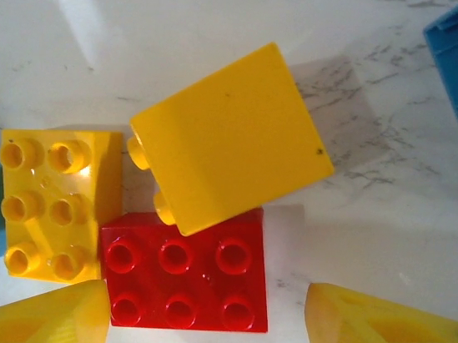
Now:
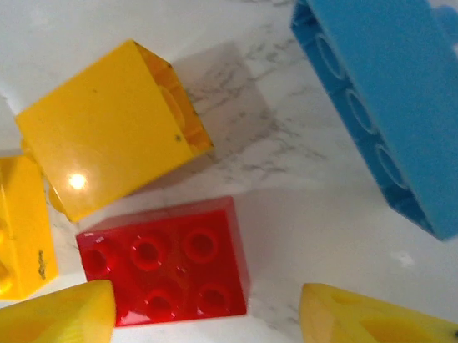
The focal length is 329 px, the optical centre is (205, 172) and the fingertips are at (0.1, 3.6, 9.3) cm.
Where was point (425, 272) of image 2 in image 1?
out of view
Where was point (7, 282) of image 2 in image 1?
[84, 265]
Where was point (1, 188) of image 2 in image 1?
[92, 166]
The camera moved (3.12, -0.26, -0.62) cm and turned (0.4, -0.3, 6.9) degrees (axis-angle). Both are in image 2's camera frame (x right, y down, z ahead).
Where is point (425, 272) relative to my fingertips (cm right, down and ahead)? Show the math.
Match in image 1: out of view, so can't triangulate
Estimated depth: about 10.0 cm
Right of the camera = (x - centre x) * depth / focal length = (425 - 205) * 10.0 / 329 = 6.7 cm
Down from the camera = (y - centre y) * depth / focal length = (272 - 172) * 10.0 / 329 = 3.0 cm
Offset = (right, down, depth) - fingertips = (6.7, 3.0, 10.0) - (0.1, 3.6, 9.3) = (6.6, -0.6, 0.7) cm
Between the fingers? no
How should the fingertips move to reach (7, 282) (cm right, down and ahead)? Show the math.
Match in image 1: (84, 265)
Lens distortion: small
Corrected for the turn = (84, 265) rotated by (-0.4, 0.3, -6.9) degrees = (98, 281)
Shift in x = 98 - 7 = 91 px
Pixels from centre = 98 - 205 = -107 px
Depth = (focal length * move right - pixels from centre * move ahead) / shift = (329 * 3.12 - (-107) * (-0.62)) / 91 = (1026.48 - 66.34) / 91 = 960.14 / 91 = 10.6 cm
Right of the camera = (x - centre x) * depth / focal length = (7 - 205) * 10.6 / 329 = -6.4 cm
Down from the camera = (y - centre y) * depth / focal length = (282 - 172) * 10.6 / 329 = 3.5 cm
Offset = (right, down, depth) - fingertips = (-6.4, 3.5, 10.6) - (0.1, 3.6, 9.3) = (-6.5, -0.1, 1.3) cm
Between the fingers? no
